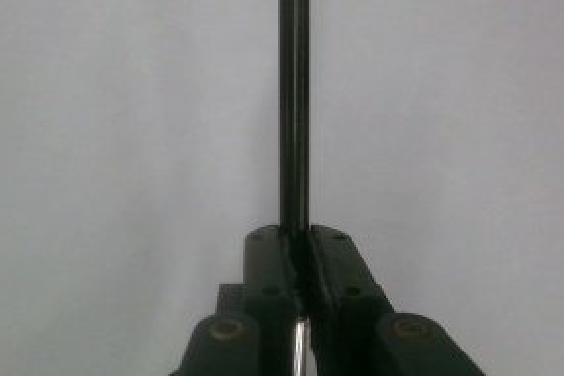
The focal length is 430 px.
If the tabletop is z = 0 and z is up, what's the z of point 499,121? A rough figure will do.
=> Relative to the tabletop, the height of point 499,121 is 0 cm.
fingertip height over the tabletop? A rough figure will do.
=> To bring its tips level with the tabletop, the hand must descend 4 cm.
